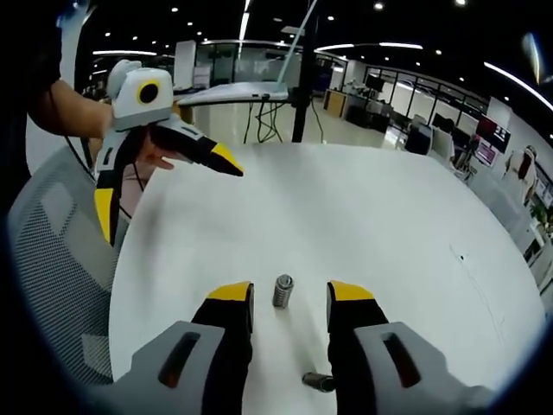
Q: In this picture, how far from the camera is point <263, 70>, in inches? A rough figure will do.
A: 168 in
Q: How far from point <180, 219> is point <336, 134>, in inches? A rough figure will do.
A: 143 in
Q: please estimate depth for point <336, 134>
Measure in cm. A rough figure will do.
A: 337 cm
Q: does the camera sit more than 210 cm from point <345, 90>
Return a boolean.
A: true
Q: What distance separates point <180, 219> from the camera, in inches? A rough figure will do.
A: 10 in
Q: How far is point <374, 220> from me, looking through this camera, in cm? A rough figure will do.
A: 30 cm
